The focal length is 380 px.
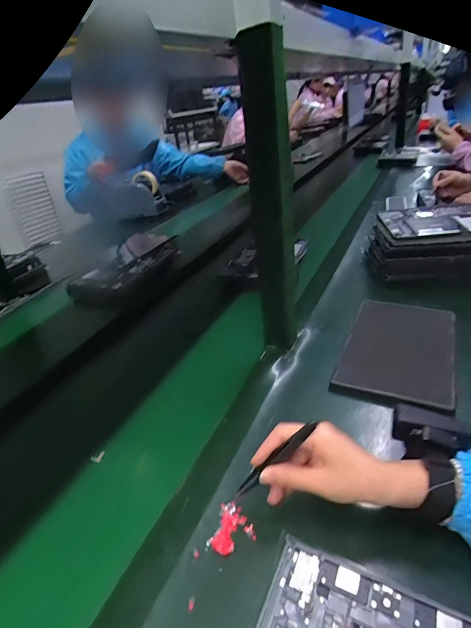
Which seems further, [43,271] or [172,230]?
[172,230]

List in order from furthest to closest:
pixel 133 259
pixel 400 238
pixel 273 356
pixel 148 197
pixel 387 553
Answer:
pixel 148 197, pixel 133 259, pixel 400 238, pixel 273 356, pixel 387 553

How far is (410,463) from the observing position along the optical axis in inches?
13.70

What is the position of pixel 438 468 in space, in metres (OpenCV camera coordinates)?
(0.181, 0.137, 0.337)

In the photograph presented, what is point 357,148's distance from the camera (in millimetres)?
2362

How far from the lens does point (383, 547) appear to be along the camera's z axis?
0.356 m

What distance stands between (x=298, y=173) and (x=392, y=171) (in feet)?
2.462

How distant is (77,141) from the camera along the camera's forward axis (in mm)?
1833

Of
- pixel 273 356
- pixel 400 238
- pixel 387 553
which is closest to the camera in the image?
pixel 387 553

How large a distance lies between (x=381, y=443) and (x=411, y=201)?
110.0 cm

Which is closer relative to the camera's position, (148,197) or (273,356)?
(273,356)

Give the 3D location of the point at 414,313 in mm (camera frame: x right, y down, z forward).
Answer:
(310, -1, 658)

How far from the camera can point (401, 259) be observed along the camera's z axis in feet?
2.506

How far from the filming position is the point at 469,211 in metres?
0.815

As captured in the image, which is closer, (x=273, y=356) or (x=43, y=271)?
(x=273, y=356)

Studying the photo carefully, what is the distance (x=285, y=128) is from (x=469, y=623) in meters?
0.497

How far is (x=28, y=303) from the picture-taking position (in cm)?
95.4

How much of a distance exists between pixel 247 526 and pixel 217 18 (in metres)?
0.553

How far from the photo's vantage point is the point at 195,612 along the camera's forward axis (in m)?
0.315

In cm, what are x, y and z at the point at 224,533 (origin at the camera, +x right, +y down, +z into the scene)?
(-1.1, 21.4, 36.8)

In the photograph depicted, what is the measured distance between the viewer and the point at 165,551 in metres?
0.361

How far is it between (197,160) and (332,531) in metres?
1.855

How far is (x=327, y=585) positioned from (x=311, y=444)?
0.349 ft
